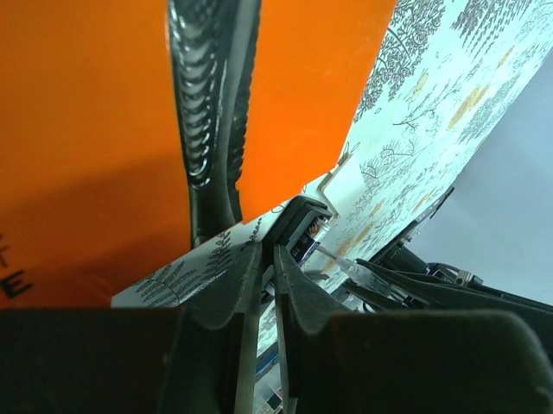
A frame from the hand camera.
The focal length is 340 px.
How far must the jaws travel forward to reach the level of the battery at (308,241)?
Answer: 0.6 centimetres.
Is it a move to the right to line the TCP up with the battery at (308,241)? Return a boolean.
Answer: True
